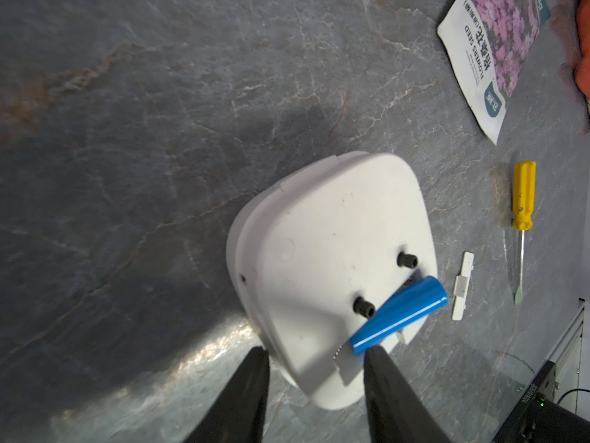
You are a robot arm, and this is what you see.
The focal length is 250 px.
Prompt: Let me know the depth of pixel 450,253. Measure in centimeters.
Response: 19.9 cm

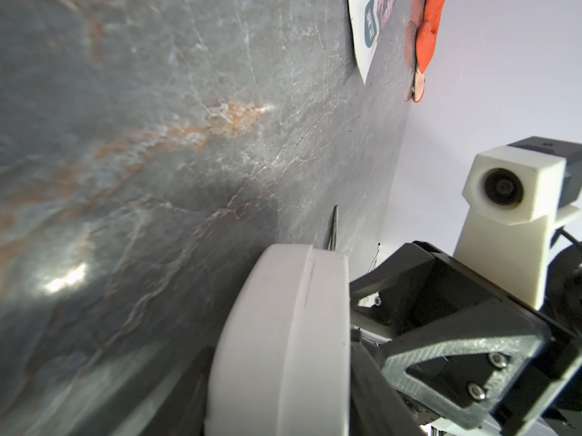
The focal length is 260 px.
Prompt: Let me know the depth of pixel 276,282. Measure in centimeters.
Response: 9.5 cm

